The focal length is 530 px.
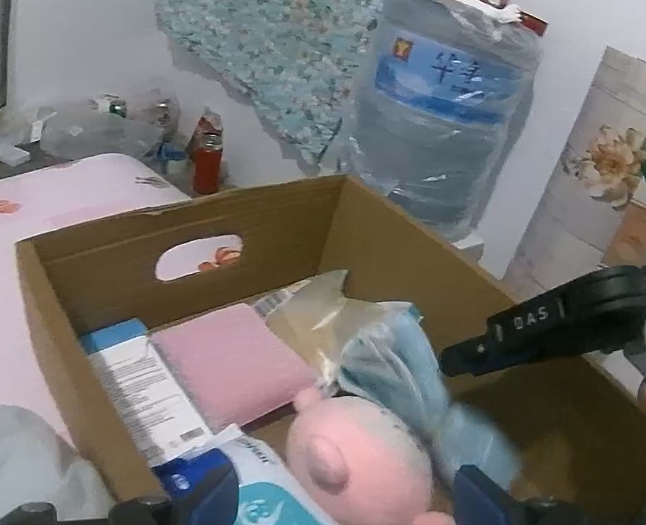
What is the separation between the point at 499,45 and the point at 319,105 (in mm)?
668

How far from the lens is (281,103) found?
4.624ft

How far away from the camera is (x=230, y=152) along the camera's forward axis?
1.723 metres

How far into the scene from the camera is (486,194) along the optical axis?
0.982 meters

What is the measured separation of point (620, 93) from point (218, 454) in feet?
2.084

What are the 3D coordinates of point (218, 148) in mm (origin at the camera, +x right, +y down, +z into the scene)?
(-338, -376, 1673)

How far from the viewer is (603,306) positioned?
0.212 m

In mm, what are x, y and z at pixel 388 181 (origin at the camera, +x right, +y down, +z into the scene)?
(107, -134, 861)

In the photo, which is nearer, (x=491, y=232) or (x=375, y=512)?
(x=375, y=512)

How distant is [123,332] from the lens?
0.387 m

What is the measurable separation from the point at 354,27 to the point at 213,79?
2.387 feet

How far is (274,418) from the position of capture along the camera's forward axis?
1.204 feet

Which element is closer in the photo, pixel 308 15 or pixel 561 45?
pixel 561 45

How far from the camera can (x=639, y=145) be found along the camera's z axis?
0.573 meters

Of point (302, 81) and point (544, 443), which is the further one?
point (302, 81)

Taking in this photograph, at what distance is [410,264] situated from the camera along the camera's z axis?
1.436 ft

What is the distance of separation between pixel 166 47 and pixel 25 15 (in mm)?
612

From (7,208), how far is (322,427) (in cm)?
47.3

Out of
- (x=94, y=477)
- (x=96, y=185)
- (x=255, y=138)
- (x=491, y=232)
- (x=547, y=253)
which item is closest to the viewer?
(x=94, y=477)

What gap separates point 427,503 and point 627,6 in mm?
812

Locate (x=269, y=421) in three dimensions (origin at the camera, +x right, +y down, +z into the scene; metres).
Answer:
(-0.039, 0.112, 0.363)

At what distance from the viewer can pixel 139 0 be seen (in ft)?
6.036

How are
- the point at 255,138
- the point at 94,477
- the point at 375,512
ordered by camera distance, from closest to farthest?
the point at 94,477 → the point at 375,512 → the point at 255,138
